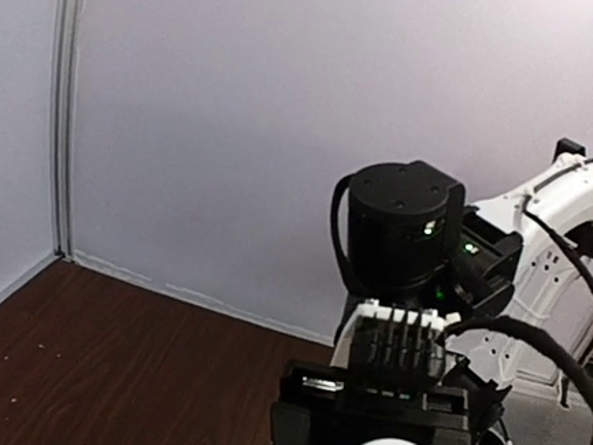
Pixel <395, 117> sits 0.651 meters from the camera.
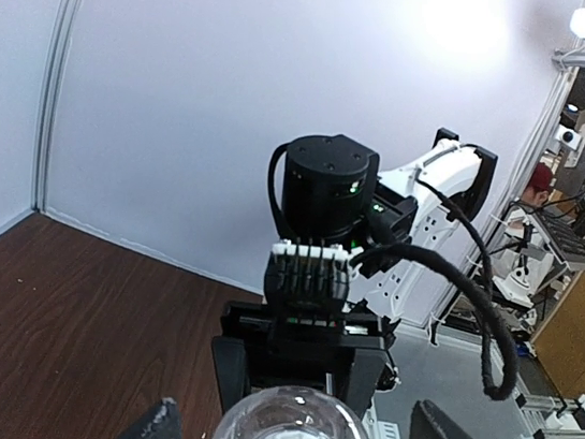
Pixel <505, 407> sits 0.640 meters from the camera.
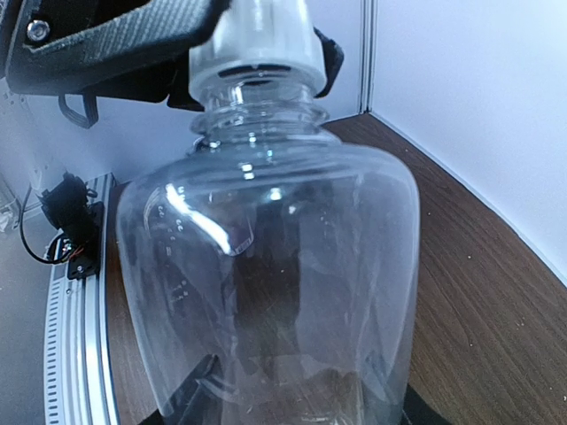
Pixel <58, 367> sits 0.313 meters from the camera.
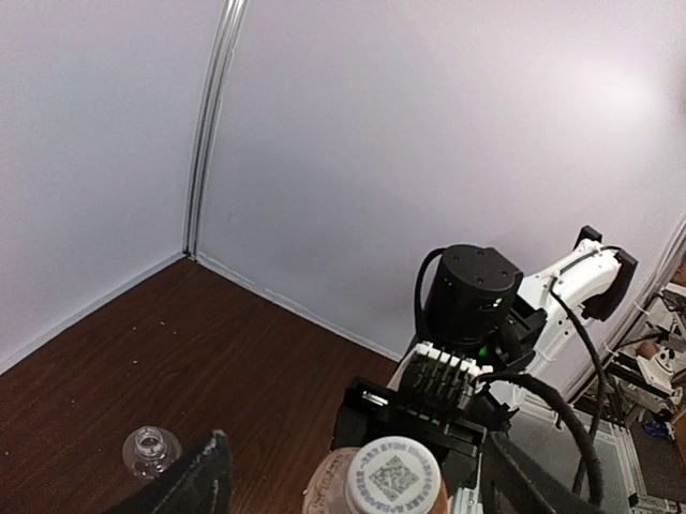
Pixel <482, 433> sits 0.204 meters from the camera.
